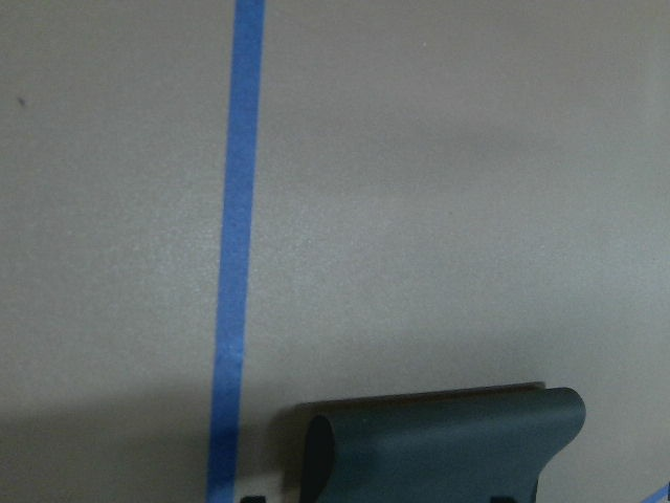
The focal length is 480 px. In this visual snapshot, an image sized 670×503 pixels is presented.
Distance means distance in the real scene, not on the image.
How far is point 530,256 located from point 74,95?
21.8cm

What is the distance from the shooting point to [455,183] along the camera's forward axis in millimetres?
213

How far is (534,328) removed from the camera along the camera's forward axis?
0.867 ft

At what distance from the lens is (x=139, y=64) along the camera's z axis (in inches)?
5.12

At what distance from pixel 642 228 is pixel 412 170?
0.751 feet

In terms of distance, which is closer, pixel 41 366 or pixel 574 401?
pixel 41 366

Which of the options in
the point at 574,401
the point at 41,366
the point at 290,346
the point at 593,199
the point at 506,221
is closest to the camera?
the point at 41,366

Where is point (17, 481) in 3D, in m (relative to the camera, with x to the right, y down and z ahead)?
(-0.082, 0.060, 0.124)

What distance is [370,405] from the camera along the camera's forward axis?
19.5 cm

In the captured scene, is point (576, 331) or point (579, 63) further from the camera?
point (576, 331)

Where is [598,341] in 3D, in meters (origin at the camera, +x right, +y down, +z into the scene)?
(0.170, 0.059, 0.312)

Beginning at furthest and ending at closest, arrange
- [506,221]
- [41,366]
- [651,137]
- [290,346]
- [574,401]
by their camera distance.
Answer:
[651,137] > [574,401] > [506,221] > [290,346] > [41,366]

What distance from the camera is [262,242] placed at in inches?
6.24

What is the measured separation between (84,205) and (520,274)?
0.205 metres

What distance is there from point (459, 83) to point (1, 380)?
0.192m

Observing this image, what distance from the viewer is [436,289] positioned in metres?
0.212

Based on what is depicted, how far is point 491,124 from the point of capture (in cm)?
22.3

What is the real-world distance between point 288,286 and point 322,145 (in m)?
0.051

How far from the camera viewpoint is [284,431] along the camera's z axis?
172 millimetres

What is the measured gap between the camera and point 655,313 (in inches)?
14.42

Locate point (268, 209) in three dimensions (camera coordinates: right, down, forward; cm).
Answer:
(-2.2, -1.3, 15.8)

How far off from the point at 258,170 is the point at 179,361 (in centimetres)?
6.4

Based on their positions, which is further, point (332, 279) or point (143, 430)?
point (332, 279)
